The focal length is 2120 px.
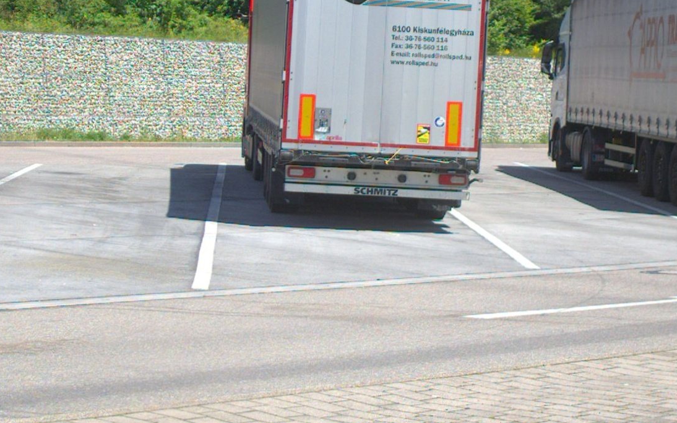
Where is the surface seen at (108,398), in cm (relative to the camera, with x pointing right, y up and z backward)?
(-122, -99, -1129)

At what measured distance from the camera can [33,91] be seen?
50.7 meters

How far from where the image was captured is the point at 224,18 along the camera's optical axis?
5833 cm

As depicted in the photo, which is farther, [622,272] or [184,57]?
[184,57]

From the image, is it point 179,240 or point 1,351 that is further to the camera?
point 179,240

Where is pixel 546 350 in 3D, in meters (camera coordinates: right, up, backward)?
(1.36, -0.90, -13.98)

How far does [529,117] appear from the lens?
6478cm

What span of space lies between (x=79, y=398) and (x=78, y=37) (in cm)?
4135

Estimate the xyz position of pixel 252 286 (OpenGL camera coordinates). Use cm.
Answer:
(-79, -69, -1943)

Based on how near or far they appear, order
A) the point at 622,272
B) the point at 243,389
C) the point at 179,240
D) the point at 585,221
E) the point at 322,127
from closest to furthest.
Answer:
the point at 243,389, the point at 622,272, the point at 179,240, the point at 322,127, the point at 585,221

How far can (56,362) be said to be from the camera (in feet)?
42.4

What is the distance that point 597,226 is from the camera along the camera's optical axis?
29394mm

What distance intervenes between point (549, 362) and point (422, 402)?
295 centimetres

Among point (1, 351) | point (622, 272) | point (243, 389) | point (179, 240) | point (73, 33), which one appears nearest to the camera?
point (243, 389)

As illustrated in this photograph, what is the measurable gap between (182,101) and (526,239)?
93.4 feet

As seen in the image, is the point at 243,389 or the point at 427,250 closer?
the point at 243,389

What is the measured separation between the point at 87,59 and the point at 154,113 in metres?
2.35

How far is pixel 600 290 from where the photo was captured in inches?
770

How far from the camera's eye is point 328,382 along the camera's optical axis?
39.7ft

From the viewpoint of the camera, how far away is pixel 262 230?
25852mm

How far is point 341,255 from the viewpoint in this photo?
2309 centimetres

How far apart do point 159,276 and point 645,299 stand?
452cm

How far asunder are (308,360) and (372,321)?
2.73 meters
